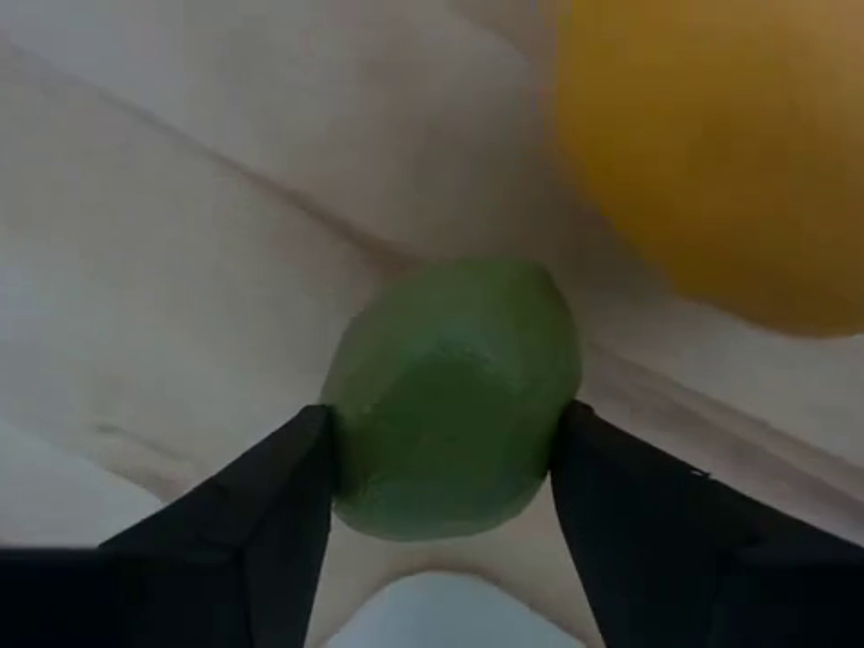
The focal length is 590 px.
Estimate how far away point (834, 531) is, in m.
0.141
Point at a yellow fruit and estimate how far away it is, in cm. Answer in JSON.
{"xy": [758, 116], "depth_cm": 7.4}
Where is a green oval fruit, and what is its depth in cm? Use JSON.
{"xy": [450, 384], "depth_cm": 9.1}
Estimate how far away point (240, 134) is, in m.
0.129
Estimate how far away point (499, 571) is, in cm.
16.0
